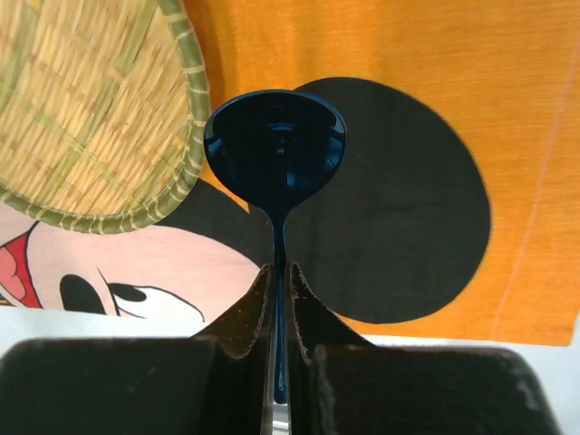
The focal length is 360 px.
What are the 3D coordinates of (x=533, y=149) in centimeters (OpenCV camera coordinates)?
(11.7, -3.4, 16.8)

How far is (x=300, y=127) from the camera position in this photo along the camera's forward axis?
14.0 centimetres

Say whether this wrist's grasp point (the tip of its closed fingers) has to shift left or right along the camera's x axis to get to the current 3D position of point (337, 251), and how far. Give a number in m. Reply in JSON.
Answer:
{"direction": "right", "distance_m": 0.033}

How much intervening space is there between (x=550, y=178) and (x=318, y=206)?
0.387 feet

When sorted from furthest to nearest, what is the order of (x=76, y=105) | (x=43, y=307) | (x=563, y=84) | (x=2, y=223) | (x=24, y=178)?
(x=43, y=307) → (x=2, y=223) → (x=24, y=178) → (x=76, y=105) → (x=563, y=84)

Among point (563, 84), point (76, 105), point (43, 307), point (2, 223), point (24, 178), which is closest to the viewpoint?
point (563, 84)

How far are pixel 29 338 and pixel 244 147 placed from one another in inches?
13.26

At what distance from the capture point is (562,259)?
0.648 feet

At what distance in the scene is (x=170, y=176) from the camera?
0.641 ft

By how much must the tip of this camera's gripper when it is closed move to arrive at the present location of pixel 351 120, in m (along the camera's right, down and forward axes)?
(0.034, -0.070, 0.026)

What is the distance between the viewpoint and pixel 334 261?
225 millimetres

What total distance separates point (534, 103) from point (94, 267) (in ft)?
0.967

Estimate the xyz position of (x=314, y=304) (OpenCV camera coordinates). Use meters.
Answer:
(0.007, 0.023, 0.098)

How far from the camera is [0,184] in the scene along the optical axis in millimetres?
217

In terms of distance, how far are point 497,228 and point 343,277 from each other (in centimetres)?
9.4

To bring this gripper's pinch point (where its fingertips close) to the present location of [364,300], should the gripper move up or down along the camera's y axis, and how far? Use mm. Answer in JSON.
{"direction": "down", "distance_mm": 34}

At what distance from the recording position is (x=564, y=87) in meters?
0.153

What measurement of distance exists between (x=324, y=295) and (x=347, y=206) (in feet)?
0.238

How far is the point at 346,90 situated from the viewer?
0.168m

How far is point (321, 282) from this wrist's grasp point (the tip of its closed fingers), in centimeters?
9.3

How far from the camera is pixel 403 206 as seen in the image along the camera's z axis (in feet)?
0.642

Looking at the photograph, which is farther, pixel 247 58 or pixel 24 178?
pixel 24 178

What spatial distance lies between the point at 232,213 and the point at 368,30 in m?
0.124

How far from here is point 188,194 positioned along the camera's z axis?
196 mm

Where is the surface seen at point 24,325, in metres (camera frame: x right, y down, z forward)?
(-0.250, 0.099, 0.331)

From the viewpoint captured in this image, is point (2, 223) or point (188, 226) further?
point (2, 223)

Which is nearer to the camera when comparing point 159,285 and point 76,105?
point 76,105
